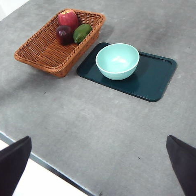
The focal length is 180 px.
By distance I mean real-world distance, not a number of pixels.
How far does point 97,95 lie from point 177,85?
0.706ft

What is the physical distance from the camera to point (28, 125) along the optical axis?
0.489m

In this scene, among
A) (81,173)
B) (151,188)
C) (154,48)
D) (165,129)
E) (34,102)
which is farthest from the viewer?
(154,48)

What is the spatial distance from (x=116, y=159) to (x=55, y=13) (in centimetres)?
69.8

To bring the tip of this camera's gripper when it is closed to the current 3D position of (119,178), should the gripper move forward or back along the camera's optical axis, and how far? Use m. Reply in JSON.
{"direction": "forward", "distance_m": 0.254}

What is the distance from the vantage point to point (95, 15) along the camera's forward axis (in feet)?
2.117

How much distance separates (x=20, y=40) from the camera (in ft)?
2.398

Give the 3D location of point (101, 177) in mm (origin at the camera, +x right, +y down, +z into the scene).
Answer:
(7, 166, 384)

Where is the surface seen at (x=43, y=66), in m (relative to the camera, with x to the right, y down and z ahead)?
(-0.154, -0.089, 0.525)

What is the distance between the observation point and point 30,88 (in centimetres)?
56.9

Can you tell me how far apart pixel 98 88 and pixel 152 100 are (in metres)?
0.153

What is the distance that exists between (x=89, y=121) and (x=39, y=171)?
159 millimetres

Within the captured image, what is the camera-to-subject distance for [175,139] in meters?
0.112

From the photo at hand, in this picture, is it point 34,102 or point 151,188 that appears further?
point 34,102

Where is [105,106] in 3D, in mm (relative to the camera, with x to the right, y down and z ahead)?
(21, 22, 487)

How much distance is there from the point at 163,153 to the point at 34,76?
442mm

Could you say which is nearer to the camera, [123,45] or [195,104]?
[195,104]

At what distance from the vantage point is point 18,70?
62.5cm

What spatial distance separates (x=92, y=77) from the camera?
0.553 m

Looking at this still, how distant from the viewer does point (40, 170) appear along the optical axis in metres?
0.417

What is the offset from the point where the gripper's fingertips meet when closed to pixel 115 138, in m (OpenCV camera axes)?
(0.040, 0.065, 0.307)

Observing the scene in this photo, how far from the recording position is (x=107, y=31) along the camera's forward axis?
681mm

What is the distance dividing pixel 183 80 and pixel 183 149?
44.4cm

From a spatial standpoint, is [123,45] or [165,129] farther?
[123,45]

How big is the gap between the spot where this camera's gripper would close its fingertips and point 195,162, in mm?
57

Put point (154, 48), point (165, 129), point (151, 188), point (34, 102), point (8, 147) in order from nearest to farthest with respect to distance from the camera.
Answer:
point (8, 147), point (151, 188), point (165, 129), point (34, 102), point (154, 48)

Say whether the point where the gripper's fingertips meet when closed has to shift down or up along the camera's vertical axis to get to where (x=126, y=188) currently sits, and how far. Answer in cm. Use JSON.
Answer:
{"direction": "down", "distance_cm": 14.9}
